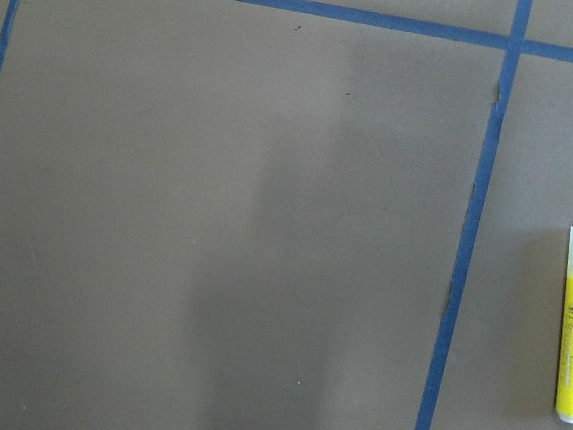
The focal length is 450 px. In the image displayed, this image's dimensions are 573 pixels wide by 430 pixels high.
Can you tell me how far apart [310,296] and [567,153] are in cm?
21.1

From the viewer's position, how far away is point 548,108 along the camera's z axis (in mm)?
319

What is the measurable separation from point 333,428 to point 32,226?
285 millimetres

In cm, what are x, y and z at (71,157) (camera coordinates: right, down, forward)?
(-17.4, -4.7, 36.4)

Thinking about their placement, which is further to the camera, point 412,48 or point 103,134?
point 103,134

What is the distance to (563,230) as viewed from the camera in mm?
313

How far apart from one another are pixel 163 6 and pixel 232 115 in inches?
4.26

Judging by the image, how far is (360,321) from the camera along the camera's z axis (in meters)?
0.329

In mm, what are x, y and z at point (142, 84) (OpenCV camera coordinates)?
(-115, -104, 359)

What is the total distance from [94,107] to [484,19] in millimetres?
309

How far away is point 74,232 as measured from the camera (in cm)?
36.1

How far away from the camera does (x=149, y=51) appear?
36.0cm

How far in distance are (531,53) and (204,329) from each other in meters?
0.317

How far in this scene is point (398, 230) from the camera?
0.328 meters

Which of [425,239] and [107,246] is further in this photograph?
[107,246]

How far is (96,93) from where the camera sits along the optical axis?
1.195ft

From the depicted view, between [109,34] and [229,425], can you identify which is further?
[109,34]

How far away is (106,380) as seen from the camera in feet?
1.152

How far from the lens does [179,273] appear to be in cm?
34.8

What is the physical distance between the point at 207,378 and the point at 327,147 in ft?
0.647

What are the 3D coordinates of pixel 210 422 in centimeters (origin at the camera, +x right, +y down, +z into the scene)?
(-5.7, 15.7, 33.9)
